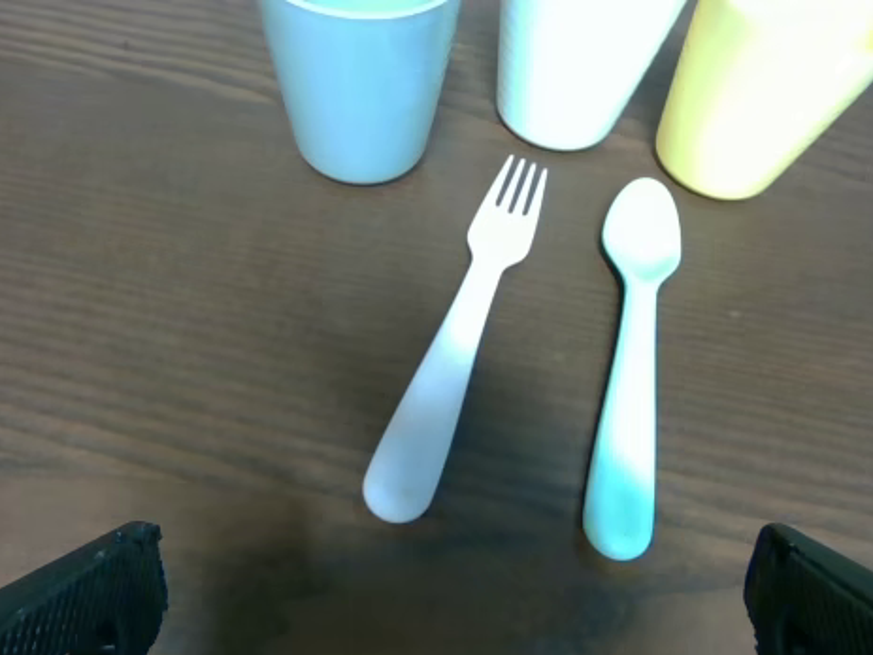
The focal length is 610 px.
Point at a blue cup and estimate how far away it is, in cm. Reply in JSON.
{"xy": [357, 57], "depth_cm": 19.9}
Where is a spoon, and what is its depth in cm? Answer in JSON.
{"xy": [642, 233], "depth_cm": 25.3}
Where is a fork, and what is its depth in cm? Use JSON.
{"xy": [402, 474], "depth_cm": 19.4}
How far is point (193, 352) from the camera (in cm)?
21.3
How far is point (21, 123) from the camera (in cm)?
26.0
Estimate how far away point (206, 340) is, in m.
0.216
